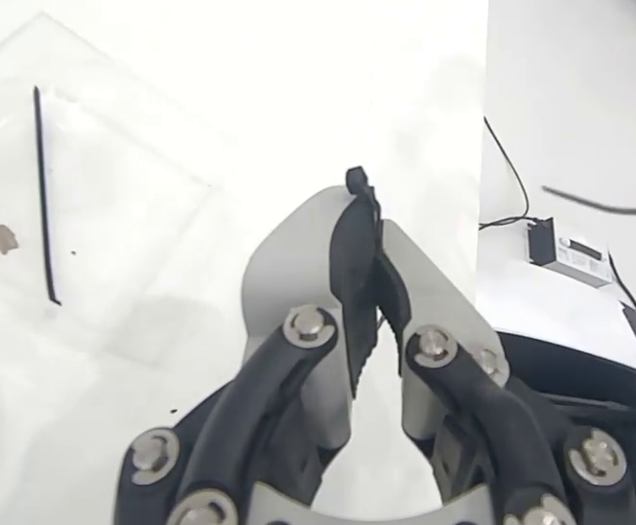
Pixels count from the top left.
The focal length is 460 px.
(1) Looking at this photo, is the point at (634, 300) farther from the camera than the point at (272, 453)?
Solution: yep
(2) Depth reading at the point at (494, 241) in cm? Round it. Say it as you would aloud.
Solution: one hundred seventeen centimetres
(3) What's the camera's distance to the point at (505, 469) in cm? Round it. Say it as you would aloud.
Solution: seven centimetres
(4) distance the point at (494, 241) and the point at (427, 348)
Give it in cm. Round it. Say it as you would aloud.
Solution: one hundred seventeen centimetres
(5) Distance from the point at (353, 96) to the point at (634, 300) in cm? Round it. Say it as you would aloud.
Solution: one hundred fifty centimetres
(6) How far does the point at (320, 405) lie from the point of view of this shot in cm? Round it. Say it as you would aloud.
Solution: nine centimetres
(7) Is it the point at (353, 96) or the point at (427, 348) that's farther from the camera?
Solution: the point at (353, 96)
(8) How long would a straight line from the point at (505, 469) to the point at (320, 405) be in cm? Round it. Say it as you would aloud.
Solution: four centimetres
